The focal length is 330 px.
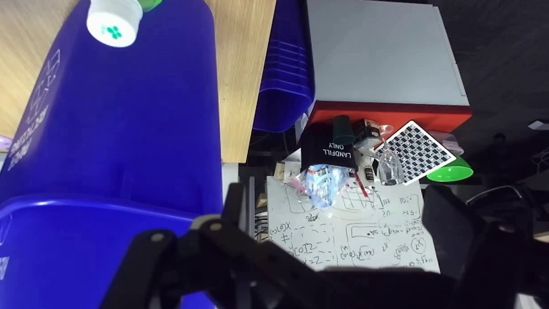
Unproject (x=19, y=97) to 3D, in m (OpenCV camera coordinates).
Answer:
(-0.488, -0.109, 0.632)

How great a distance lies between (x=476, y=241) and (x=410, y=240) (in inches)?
44.28

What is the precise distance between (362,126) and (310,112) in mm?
163

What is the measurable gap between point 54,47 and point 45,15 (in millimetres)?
80

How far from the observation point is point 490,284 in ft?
0.265

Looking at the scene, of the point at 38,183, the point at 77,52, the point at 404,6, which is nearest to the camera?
the point at 38,183

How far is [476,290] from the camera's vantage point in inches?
3.01

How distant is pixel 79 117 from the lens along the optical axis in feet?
0.913

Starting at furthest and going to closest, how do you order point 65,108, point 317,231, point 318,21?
point 318,21 → point 317,231 → point 65,108

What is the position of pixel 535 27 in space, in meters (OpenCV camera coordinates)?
(1.164, -0.566, 1.470)

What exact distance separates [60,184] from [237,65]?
1.190 ft

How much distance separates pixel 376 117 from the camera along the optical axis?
101.5cm

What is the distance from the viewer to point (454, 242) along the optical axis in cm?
13.5

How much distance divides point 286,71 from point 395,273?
3.237 ft

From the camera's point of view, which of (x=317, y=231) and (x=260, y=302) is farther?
(x=317, y=231)

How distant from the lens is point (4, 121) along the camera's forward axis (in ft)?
2.339

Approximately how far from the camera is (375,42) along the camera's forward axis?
1.191 metres

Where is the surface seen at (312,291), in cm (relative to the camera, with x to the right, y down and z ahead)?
(0.9, 3.2, 7.7)

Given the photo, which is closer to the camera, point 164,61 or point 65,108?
point 65,108

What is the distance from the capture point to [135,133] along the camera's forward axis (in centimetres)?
28.5

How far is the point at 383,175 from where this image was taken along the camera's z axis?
107.1cm

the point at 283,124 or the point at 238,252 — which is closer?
the point at 238,252

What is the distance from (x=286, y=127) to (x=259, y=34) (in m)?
0.734
